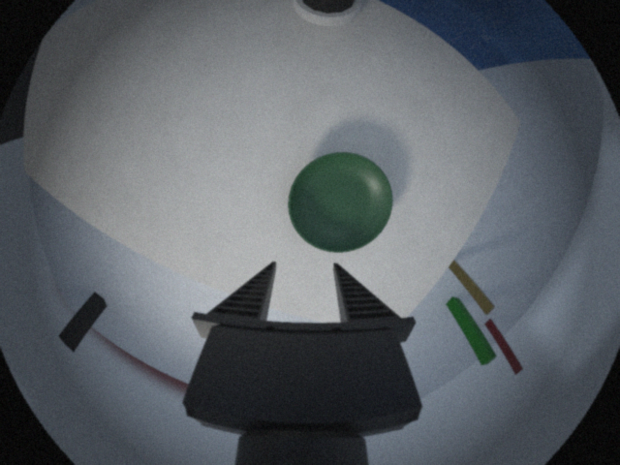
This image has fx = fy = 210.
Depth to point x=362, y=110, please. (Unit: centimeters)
22.5 cm, roughly.

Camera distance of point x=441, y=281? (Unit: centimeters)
I'd estimate 153.1 cm.

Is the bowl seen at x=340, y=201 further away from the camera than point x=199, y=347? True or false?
False

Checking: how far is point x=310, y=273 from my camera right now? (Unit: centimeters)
Looks like 33.6 cm.

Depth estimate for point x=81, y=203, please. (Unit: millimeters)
265 mm, roughly.

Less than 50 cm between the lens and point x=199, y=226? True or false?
True

